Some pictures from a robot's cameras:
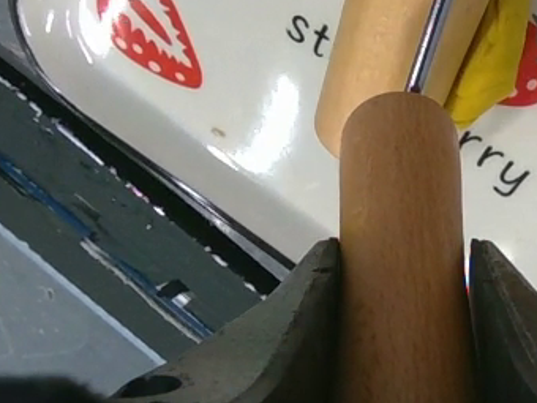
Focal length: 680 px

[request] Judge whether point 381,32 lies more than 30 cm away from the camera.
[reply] No
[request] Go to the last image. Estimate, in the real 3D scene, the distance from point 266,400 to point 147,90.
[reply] 27.7 cm
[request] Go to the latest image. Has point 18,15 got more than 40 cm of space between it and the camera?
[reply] No
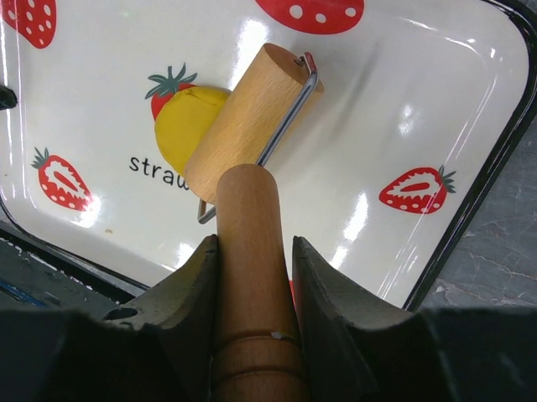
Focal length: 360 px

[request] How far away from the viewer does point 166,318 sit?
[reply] 7.0 cm
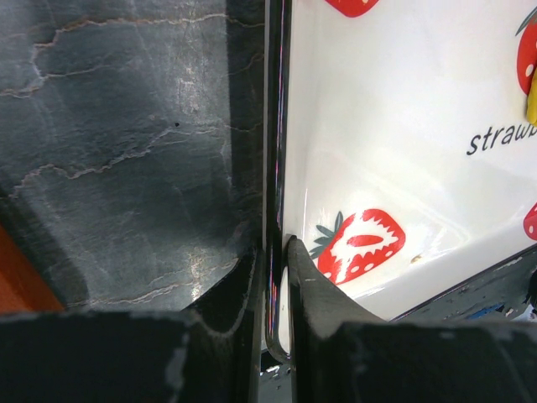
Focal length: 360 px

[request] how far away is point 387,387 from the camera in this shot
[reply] 3.1 cm
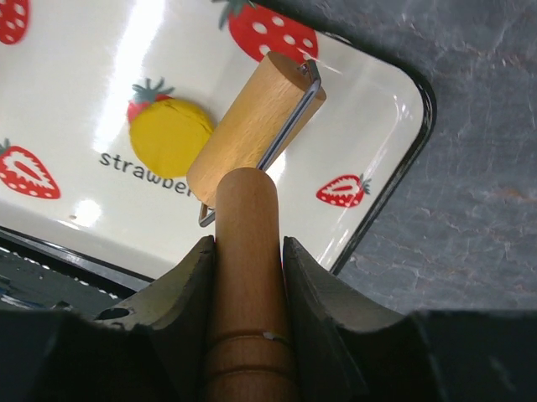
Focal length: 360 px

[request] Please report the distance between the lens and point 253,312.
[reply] 10.4 cm
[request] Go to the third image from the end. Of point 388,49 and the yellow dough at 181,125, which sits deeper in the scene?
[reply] The yellow dough at 181,125
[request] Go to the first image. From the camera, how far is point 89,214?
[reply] 41.9 cm
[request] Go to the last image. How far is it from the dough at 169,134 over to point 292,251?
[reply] 19.5 cm
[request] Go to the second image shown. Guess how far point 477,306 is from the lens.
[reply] 24.6 cm
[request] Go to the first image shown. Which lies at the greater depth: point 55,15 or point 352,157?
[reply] Point 55,15
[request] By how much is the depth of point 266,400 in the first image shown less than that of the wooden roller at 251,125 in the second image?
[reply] 11.8 cm
